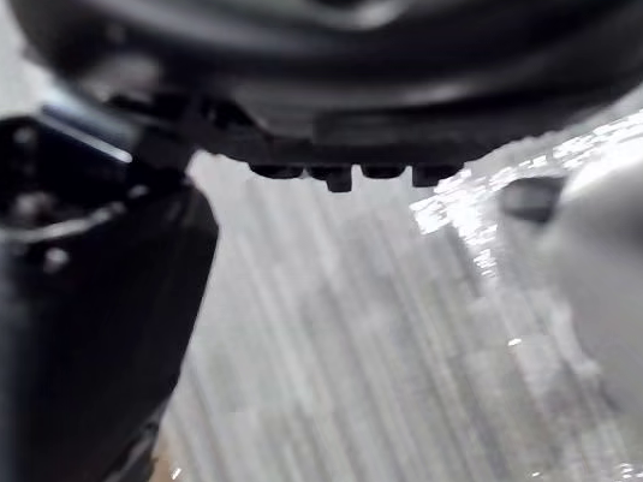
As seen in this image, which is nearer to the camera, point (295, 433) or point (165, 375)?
point (165, 375)

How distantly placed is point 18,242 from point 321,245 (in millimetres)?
615

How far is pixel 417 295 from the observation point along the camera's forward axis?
0.613 metres

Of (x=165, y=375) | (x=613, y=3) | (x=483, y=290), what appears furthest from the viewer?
(x=483, y=290)

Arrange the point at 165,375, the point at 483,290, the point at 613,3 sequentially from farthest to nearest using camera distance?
the point at 483,290
the point at 165,375
the point at 613,3

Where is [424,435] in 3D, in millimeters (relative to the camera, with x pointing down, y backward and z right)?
(329, -608, 174)

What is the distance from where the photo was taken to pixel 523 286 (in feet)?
1.873

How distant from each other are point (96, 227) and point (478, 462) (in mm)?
710

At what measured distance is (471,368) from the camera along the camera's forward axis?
1.944ft

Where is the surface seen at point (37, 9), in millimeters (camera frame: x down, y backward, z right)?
(-26, -40, -31)

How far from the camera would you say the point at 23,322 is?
4.0 cm

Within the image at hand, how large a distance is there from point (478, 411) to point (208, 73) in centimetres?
67.9

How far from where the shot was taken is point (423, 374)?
2.003 feet

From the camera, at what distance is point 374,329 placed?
2.070 feet

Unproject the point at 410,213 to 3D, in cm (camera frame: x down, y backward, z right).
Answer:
(-4.5, -61.6, 15.0)

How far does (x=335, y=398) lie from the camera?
2.122ft

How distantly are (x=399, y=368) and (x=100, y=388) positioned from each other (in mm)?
627

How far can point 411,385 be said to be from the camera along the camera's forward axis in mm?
615

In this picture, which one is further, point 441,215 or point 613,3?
point 441,215

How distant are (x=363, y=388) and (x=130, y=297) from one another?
646 millimetres

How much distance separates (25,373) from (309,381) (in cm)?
66.4

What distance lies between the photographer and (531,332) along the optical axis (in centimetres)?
57.5

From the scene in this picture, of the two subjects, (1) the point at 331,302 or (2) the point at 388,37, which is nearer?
(2) the point at 388,37
